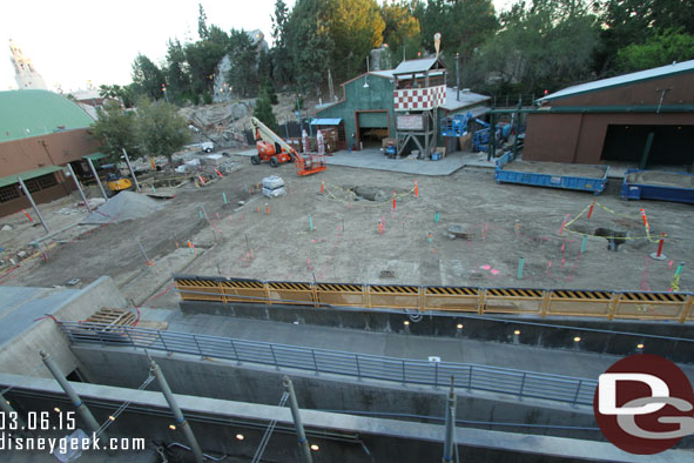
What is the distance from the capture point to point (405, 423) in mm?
6747

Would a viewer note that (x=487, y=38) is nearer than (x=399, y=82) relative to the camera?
No

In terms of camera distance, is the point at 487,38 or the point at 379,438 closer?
the point at 379,438

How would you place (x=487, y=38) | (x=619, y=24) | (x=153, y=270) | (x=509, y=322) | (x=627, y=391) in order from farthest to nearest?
(x=487, y=38) > (x=619, y=24) > (x=153, y=270) > (x=509, y=322) > (x=627, y=391)

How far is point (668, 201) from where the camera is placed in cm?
1666

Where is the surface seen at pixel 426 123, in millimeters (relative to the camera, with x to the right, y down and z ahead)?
(6466, -8686, 26978)

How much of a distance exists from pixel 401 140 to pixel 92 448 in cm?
2695

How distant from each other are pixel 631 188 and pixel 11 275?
30811 mm

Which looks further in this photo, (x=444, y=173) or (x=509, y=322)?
(x=444, y=173)

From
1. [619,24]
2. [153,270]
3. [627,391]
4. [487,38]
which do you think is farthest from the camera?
[487,38]

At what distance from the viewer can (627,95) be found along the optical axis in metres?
19.5

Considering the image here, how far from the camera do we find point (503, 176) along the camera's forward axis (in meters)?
21.1

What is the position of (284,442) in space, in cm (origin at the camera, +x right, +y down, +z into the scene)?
(-144, 488, 761)

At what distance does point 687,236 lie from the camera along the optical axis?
1327 centimetres

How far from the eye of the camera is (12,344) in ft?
29.5

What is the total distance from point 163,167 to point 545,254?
34168mm

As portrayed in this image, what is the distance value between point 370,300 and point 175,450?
21.3 feet

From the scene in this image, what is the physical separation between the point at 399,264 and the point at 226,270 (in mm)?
7270

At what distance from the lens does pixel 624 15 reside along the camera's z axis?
3620 cm

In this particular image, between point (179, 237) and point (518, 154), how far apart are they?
25.5 m

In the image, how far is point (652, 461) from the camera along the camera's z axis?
583 cm

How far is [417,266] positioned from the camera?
12.8 meters

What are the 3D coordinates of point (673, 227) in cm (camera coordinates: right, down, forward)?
(1382, -17, 1412)
